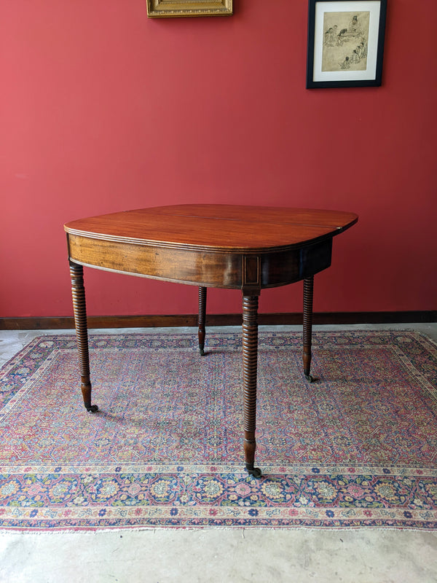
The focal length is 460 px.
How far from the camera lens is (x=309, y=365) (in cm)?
245

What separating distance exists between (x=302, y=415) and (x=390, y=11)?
2.44 metres

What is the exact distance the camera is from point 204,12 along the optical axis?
2766 millimetres

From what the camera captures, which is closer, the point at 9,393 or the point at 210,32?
the point at 9,393

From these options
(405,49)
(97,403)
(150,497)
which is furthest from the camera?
(405,49)

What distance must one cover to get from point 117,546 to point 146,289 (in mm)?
1970

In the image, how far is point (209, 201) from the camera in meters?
3.07

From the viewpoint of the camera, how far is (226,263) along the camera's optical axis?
151cm

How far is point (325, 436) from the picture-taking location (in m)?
1.96

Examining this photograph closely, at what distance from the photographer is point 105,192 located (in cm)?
306

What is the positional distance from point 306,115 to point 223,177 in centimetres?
65

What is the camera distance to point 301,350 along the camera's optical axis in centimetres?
281

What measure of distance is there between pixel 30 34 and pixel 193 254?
2228 mm

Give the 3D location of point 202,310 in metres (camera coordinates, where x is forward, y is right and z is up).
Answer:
(2.71, -0.10, -0.11)

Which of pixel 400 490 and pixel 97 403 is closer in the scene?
pixel 400 490

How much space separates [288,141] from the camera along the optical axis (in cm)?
298

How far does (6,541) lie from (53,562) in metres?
0.19

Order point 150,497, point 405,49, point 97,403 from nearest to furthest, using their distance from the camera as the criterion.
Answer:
point 150,497
point 97,403
point 405,49

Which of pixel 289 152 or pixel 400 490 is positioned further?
pixel 289 152

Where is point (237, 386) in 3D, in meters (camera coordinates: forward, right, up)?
(2.41, 0.10, -0.49)

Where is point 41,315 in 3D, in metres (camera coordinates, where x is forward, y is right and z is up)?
(3.28, -1.25, -0.17)

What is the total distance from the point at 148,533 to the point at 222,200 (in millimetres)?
2113

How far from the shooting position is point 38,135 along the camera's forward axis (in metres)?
2.99
